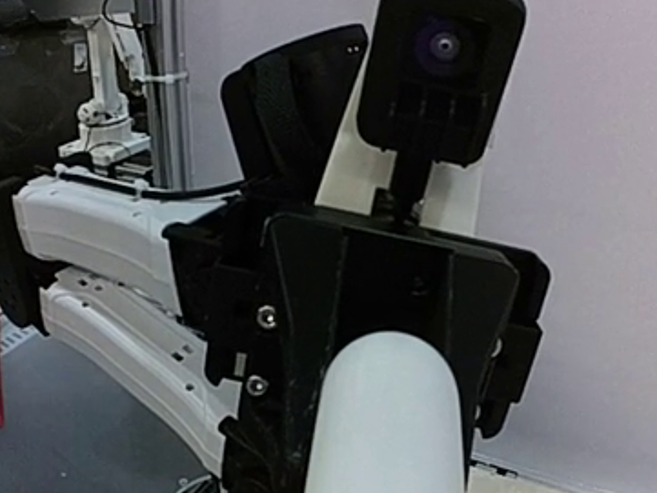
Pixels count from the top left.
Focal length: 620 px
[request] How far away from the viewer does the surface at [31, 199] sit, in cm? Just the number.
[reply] 39.8
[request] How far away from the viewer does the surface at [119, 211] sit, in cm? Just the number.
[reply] 35.9
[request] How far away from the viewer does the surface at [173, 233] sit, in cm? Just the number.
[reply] 31.8
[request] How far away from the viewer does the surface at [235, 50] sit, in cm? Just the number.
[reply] 54.6
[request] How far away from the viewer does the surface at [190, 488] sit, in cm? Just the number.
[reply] 49.5
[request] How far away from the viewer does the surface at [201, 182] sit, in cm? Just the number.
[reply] 62.6
